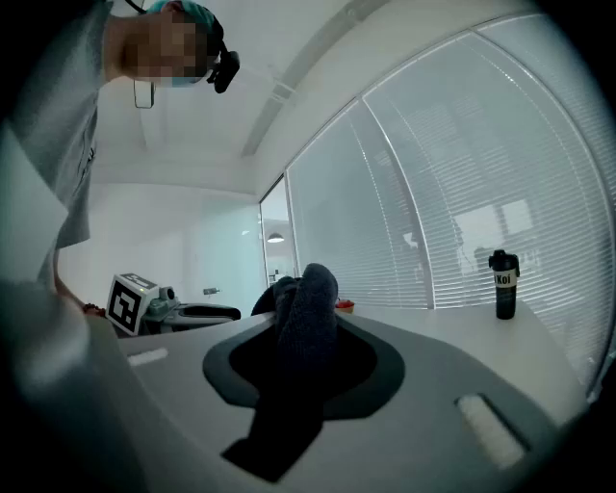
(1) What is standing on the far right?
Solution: It is a black bottle with a pale label band.
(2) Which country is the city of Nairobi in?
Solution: Kenya
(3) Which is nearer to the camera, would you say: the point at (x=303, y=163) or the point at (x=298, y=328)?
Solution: the point at (x=298, y=328)
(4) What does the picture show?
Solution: A fisheye view from a gripper shows a dark fuzzy object in front of it, a person leaning in at the left, and a white room with blinds along one side.
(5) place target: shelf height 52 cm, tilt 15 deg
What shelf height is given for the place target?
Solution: The shelf height given is 52 cm.
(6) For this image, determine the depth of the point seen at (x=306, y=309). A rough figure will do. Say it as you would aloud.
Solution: three inches
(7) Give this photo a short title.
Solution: Gripper view of an office
